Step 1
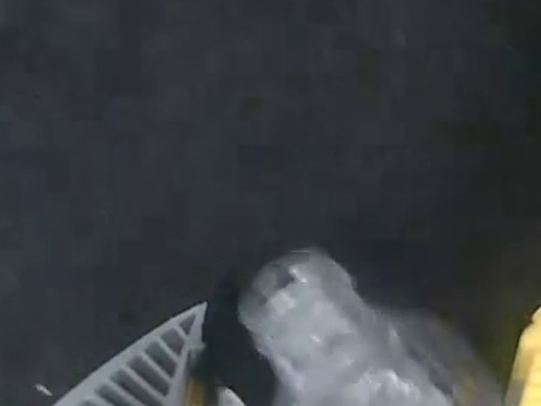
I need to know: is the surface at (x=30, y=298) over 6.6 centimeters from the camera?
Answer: yes
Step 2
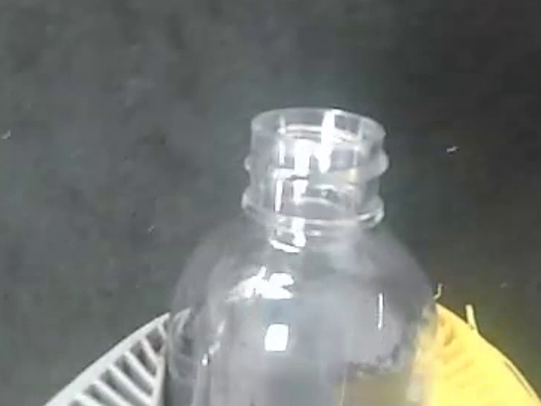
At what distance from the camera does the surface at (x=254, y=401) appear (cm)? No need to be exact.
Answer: about 10 centimeters
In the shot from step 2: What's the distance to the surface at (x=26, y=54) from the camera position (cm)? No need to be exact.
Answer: about 16 centimeters
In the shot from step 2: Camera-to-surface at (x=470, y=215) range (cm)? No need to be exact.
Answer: about 16 centimeters
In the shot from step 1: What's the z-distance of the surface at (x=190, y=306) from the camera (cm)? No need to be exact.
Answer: about 13 centimeters
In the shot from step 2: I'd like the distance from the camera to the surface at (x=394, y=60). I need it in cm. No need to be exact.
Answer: about 15 centimeters
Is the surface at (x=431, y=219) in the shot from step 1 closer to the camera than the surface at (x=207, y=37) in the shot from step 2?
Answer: yes
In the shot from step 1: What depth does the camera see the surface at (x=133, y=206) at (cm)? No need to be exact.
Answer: about 13 centimeters
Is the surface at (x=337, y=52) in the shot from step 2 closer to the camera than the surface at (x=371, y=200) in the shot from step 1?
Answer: no
